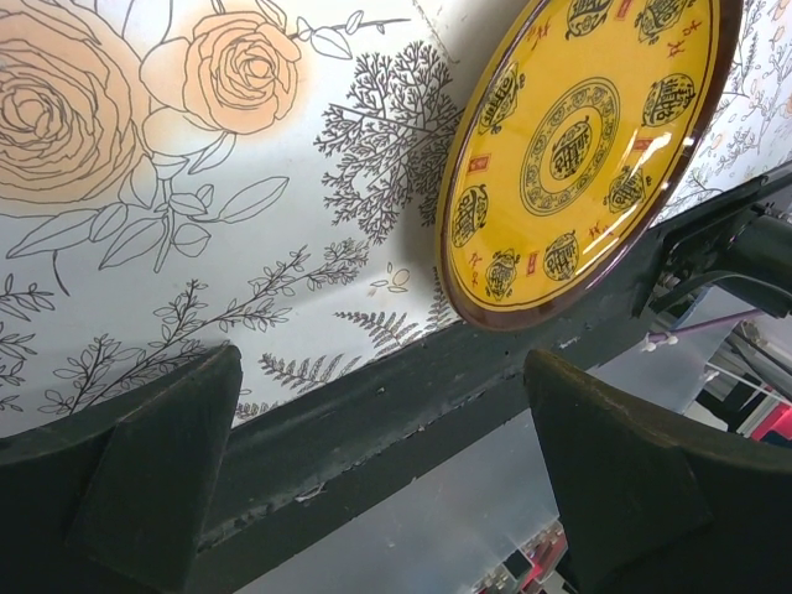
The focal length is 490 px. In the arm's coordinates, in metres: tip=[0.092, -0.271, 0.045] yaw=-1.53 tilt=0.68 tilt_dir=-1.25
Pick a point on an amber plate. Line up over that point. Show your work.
Amber plate: pixel (589, 111)
Where the gripper would land: (331, 310)
Offset right in the picture ≈ 0.111 m
Offset up in the picture ≈ 0.048 m
Picture right, in the arm's axes = (cos(yaw), sin(yaw)) = (cos(-1.53), sin(-1.53)) = (0.041, -0.999)
Picture up, in the arm's axes = (-sin(yaw), cos(yaw)) = (0.999, 0.041)
Move = offset right · picture right + offset up · picture up = 0.111 · (0.041, -0.999) + 0.048 · (0.999, 0.041) = (0.053, -0.109) m
New position = tip + move = (0.092, -0.271) + (0.053, -0.109) = (0.145, -0.380) m
Length of the move = √(0.053² + (-0.109)²) = 0.121 m
Already lined up (within 0.02 m)? 0.121 ≥ 0.02, so no
